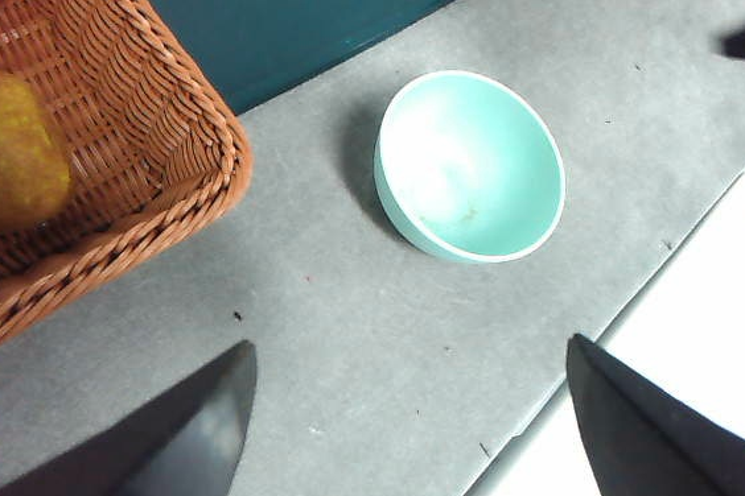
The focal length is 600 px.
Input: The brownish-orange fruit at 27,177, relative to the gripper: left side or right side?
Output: Left
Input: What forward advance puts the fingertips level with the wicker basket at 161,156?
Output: About 197 millimeters
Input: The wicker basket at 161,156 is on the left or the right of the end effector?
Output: Left
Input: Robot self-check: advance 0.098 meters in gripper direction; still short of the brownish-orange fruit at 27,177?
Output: Yes
